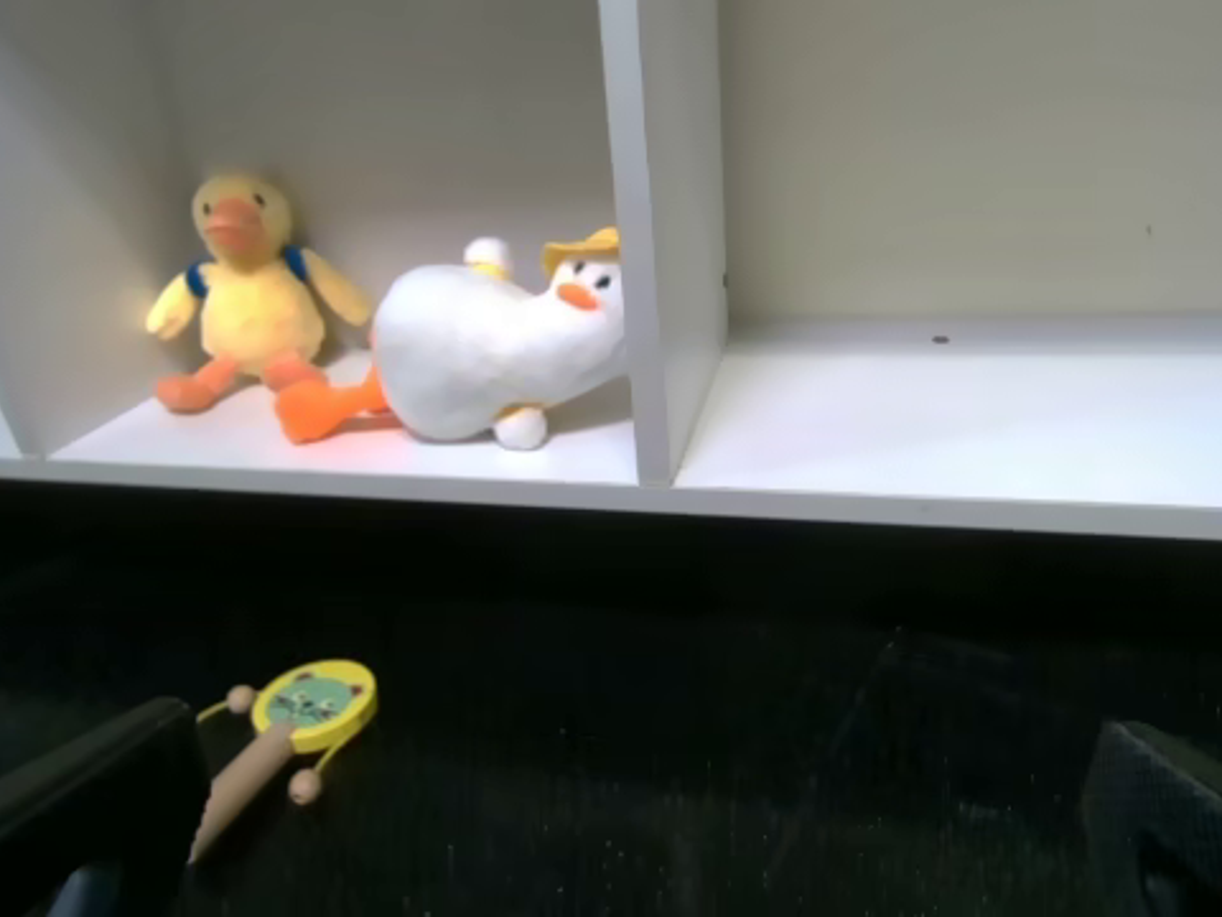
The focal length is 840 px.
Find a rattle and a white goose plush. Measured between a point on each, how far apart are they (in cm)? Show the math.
Rattle: pixel (314, 704), depth ≈ 34.0 cm
White goose plush: pixel (495, 352), depth ≈ 34.3 cm
Offset in the image plane ≈ 16.2 cm
Depth offset = 34.3 - 34.0 = 0.3 cm
Total distance = sqrt(offset in the image plane^2 + depth offset^2) = sqrt(16.2^2 + 0.3^2) = 16.2 cm
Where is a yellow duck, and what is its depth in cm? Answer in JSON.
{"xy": [263, 322], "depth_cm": 44.8}
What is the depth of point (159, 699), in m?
0.372
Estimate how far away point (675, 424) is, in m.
0.322
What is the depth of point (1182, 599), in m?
0.366
